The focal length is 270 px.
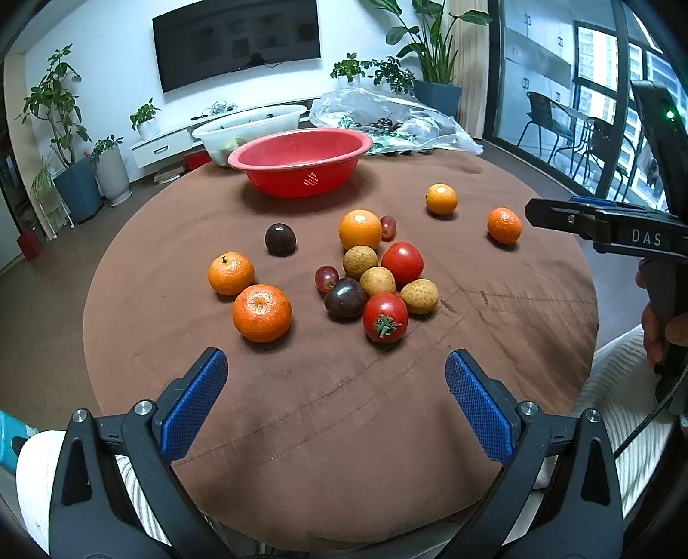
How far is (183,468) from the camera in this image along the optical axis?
0.109 m

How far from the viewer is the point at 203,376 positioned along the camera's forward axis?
0.086m

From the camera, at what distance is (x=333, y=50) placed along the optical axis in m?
1.666

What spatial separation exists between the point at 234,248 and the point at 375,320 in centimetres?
17.4

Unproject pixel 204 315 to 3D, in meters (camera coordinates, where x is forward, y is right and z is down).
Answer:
(0.199, -0.108, 0.033)

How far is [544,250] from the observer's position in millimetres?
232

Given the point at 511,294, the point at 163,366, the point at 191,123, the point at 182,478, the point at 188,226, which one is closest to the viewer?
the point at 182,478

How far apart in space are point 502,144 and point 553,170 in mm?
668

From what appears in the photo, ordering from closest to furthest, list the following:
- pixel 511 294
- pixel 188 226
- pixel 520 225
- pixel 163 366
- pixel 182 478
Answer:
pixel 182 478 → pixel 163 366 → pixel 511 294 → pixel 520 225 → pixel 188 226

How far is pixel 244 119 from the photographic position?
1.722ft

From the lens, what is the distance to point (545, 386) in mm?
128

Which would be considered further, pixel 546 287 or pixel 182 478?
pixel 546 287

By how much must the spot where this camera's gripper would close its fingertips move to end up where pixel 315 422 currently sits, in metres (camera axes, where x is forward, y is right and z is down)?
(0.005, -0.011, 0.049)

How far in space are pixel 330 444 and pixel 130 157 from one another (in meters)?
2.564

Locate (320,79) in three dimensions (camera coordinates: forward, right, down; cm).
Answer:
(183.3, -13.4, -169.3)

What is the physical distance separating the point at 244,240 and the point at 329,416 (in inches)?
7.95

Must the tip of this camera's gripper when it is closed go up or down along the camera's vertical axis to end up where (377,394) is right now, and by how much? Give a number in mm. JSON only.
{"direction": "down", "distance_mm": 36}

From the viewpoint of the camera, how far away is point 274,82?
176.0 centimetres

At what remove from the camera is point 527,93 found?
1.666 meters

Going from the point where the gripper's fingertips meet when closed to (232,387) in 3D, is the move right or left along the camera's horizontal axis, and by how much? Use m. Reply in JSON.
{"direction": "left", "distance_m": 0.066}

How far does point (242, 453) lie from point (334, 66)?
7.513 ft

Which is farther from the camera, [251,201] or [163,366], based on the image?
[251,201]

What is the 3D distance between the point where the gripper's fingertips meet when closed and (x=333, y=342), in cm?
4.6

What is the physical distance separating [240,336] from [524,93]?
132.41 inches

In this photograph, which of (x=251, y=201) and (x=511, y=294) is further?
(x=251, y=201)

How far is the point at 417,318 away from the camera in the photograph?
0.602 feet

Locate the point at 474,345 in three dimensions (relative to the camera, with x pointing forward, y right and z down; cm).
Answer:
(16.2, 9.6, 4.8)
